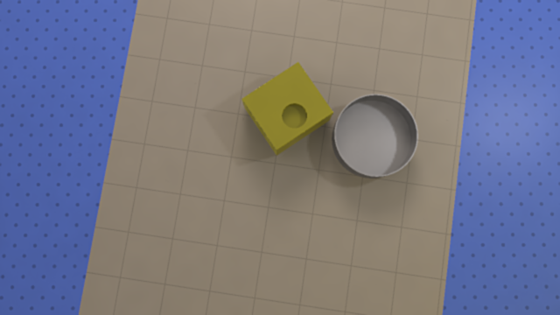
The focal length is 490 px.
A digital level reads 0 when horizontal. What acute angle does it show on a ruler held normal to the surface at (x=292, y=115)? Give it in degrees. 90 degrees
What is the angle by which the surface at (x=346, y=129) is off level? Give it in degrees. 0 degrees
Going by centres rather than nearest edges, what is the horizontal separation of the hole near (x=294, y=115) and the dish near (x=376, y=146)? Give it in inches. 3in
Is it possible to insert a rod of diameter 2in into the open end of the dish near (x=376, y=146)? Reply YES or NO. YES
